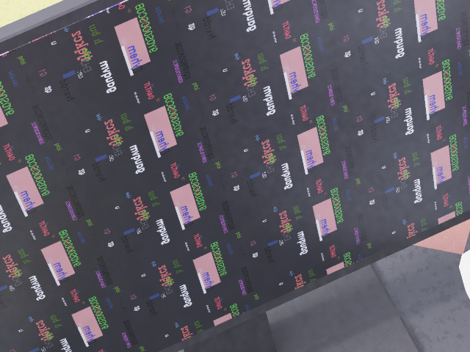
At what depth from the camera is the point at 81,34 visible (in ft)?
2.852

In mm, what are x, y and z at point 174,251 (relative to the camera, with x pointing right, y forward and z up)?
(-33, 1046, -42)

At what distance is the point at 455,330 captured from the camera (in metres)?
1.218

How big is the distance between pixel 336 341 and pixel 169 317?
15.7 cm

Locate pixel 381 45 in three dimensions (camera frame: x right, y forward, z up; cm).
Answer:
(7.5, 97.3, 6.7)

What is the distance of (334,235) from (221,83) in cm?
19.1

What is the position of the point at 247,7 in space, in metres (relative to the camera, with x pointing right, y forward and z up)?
(0.006, 0.904, 0.080)

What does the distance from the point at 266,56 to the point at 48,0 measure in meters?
0.459

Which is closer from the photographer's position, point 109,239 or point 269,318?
point 109,239

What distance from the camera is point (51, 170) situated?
0.941 m

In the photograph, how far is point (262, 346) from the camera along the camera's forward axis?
1.193 meters

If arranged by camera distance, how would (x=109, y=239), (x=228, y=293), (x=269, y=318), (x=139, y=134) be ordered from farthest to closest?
(x=269, y=318) → (x=228, y=293) → (x=109, y=239) → (x=139, y=134)

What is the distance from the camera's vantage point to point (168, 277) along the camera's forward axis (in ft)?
3.492

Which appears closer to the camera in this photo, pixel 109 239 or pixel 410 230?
pixel 109 239

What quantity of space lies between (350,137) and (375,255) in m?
0.134

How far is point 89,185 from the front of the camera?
96.5 cm

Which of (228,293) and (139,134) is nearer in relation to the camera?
(139,134)

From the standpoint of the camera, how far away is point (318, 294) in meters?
1.234

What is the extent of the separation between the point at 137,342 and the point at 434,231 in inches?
7.56

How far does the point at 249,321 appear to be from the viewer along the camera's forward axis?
116.2 cm

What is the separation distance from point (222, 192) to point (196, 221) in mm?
24

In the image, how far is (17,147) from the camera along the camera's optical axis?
91.6 cm

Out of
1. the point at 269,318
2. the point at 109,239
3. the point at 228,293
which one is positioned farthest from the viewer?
the point at 269,318
